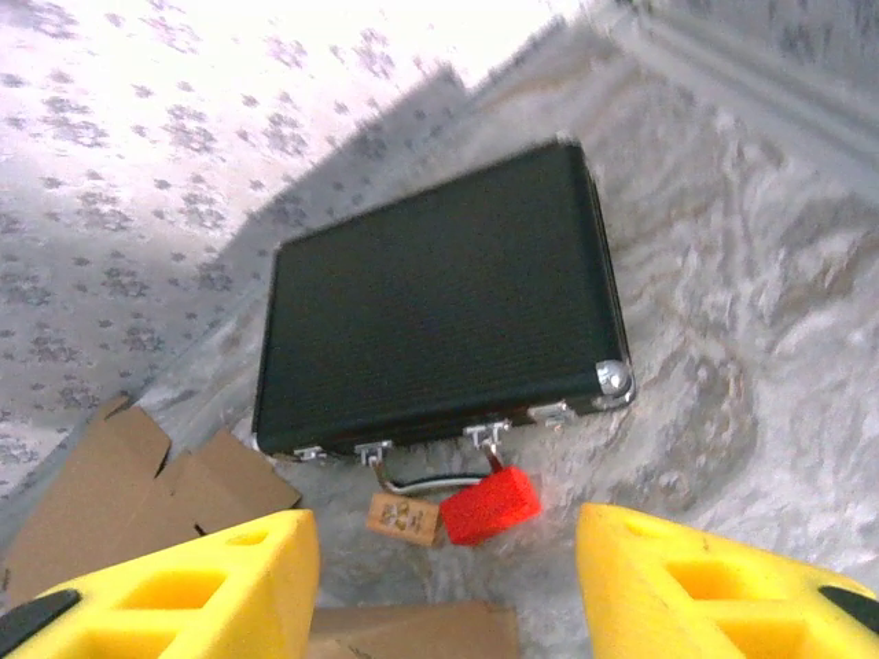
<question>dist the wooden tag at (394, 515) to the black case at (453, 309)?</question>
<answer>about 0.160 meters</answer>
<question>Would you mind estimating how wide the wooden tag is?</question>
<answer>about 0.028 meters</answer>
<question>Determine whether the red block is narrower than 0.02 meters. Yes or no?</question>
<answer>no</answer>
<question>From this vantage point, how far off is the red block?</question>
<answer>about 0.351 meters</answer>
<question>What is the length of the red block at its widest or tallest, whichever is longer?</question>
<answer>about 0.064 meters</answer>
